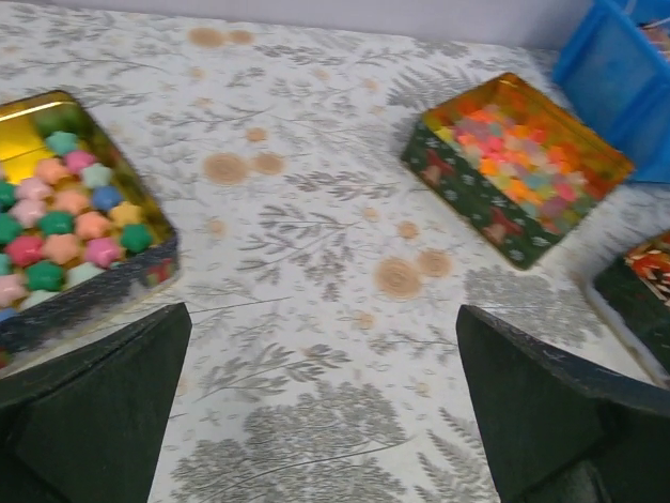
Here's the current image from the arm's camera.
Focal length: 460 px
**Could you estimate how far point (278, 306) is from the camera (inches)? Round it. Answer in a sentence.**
In this image, the depth of point (278, 306) is roughly 14 inches.

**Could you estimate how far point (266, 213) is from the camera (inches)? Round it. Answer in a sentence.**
In this image, the depth of point (266, 213) is roughly 16 inches.

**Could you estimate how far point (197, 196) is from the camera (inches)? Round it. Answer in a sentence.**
In this image, the depth of point (197, 196) is roughly 15 inches.

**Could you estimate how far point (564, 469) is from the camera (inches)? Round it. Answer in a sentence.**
In this image, the depth of point (564, 469) is roughly 3 inches.

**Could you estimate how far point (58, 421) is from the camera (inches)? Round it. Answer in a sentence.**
In this image, the depth of point (58, 421) is roughly 3 inches.

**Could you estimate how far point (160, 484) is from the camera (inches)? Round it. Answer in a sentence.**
In this image, the depth of point (160, 484) is roughly 11 inches.

